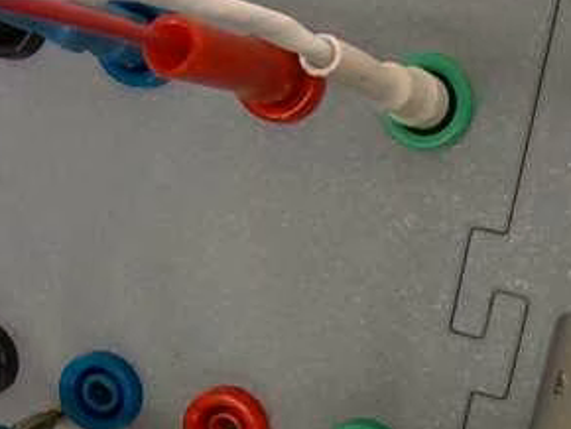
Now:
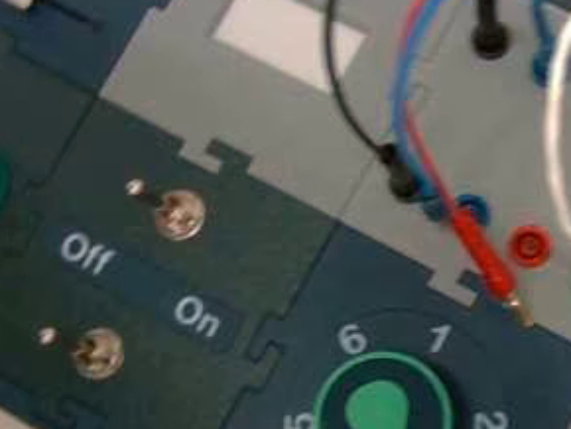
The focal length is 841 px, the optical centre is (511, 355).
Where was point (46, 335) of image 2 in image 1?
out of view
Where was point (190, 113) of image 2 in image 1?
out of view
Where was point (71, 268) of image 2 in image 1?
out of view
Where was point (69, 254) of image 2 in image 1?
out of view
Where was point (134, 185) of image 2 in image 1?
out of view
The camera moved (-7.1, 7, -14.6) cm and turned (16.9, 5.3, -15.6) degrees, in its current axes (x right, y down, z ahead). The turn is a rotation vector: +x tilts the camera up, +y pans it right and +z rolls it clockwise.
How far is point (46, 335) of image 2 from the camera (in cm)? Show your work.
Match in image 1: out of view, so can't triangulate
Depth by eye ≈ 27.9 cm
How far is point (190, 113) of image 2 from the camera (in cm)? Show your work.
Match in image 1: out of view, so can't triangulate
Depth by eye ≈ 28.4 cm
